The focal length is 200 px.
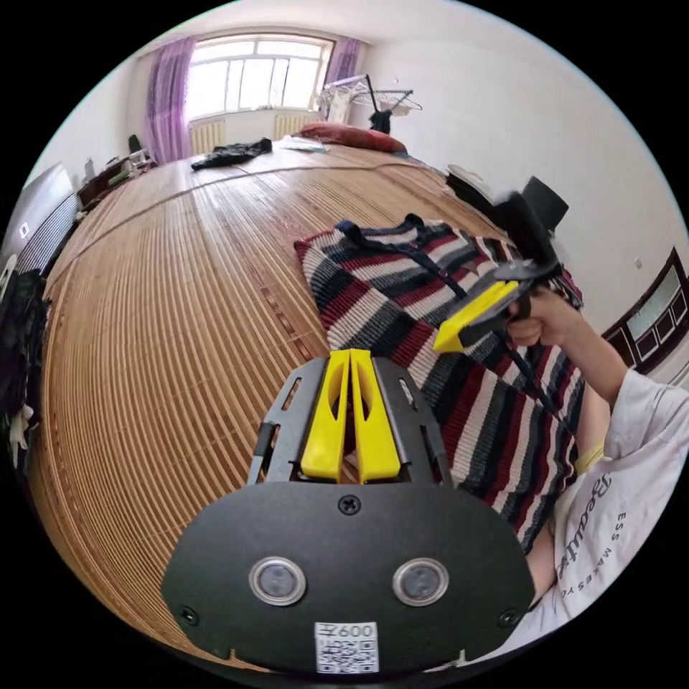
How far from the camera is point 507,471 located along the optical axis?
28.7 cm

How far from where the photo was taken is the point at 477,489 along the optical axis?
0.27 metres

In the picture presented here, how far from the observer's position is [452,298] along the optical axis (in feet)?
1.52

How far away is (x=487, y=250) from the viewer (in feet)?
2.07

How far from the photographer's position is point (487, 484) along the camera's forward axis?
0.904 feet

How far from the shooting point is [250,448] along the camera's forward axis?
25.2 cm

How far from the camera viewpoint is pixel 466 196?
781 millimetres
